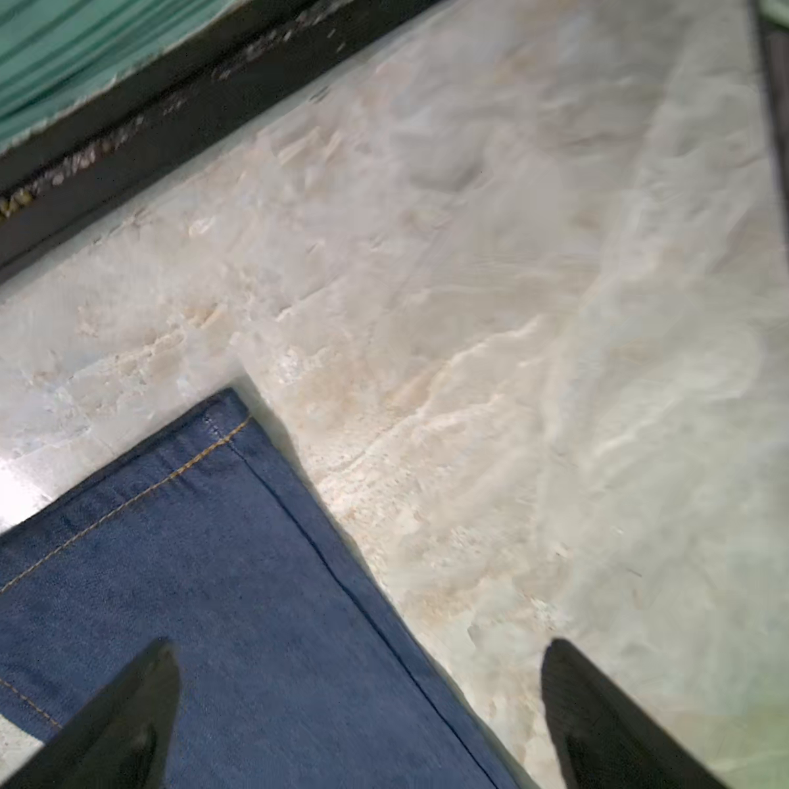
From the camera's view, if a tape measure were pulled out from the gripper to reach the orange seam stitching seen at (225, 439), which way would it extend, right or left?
left

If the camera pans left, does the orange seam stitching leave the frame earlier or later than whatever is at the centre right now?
later

